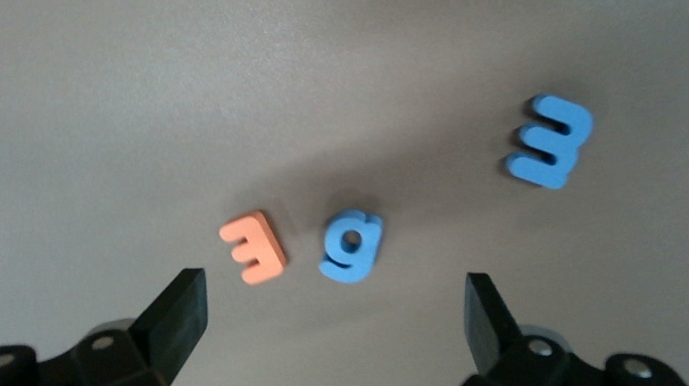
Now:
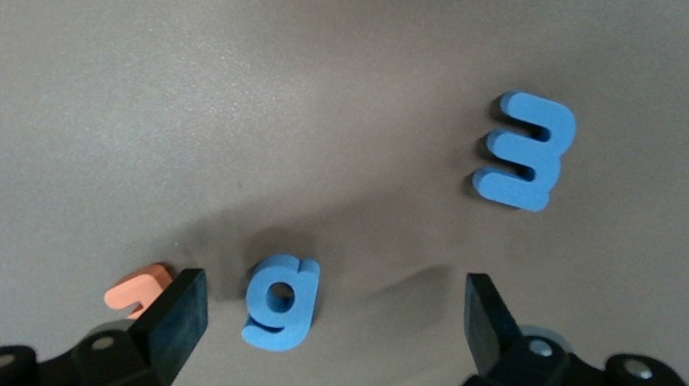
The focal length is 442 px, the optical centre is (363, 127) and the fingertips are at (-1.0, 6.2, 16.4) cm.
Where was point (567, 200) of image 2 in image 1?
[582, 182]
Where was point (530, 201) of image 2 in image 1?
[551, 181]
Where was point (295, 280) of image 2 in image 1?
[363, 230]
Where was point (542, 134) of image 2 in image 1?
[565, 129]
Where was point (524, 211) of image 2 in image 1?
[546, 189]
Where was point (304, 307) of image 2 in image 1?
[369, 250]
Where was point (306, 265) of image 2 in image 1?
[371, 218]
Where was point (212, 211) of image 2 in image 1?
[298, 169]
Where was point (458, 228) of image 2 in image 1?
[493, 199]
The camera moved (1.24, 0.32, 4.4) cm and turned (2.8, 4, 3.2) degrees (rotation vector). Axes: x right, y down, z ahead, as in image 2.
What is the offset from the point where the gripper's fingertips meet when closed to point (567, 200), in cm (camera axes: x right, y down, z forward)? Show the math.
In image 1: (582, 182)
Lens distortion: small
With the camera's turn undone = (582, 182) rotated by (-2.8, -4, -3.2) degrees = (549, 191)
Disparity in x = 549 − 567 = -18 px
Pixels from centre = 549 − 363 = 186 px
Depth = (focal length × move right − pixels from centre × move ahead) / disparity = (442 × 1.24 − 186 × 4.4) / (-18) = (548.08 − 818.4) / (-18) = -270.32 / (-18) = 15.0 cm
Right of the camera = (x − centre x) × depth / focal length = (567 − 363) × 15.0 / 442 = 6.9 cm
Down from the camera = (y − centre y) × depth / focal length = (200 − 127) × 15.0 / 442 = 2.5 cm
From the fingertips = (right, down, depth) − fingertips = (6.9, 2.5, 15.0) − (-1.0, 6.2, 16.4) = (7.9, -3.7, -1.4) cm
Would the fingertips close on that exact spot? no
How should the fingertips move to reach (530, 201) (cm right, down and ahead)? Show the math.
In image 1: (551, 181)
Lens distortion: small
With the camera's turn undone = (551, 181) rotated by (-2.8, -4, -3.2) degrees = (520, 192)
Disparity in x = 520 − 530 = -10 px
Pixels from centre = 520 − 363 = 157 px
Depth = (focal length × move right − pixels from centre × move ahead) / disparity = (442 × 1.24 − 157 × 4.4) / (-10) = (548.08 − 690.8) / (-10) = -142.72 / (-10) = 14.3 cm
Right of the camera = (x − centre x) × depth / focal length = (530 − 363) × 14.3 / 442 = 5.4 cm
Down from the camera = (y − centre y) × depth / focal length = (201 − 127) × 14.3 / 442 = 2.4 cm
From the fingertips = (right, down, depth) − fingertips = (5.4, 2.4, 14.3) − (-1.0, 6.2, 16.4) = (6.4, -3.8, -2.1) cm
Would the fingertips close on that exact spot? no
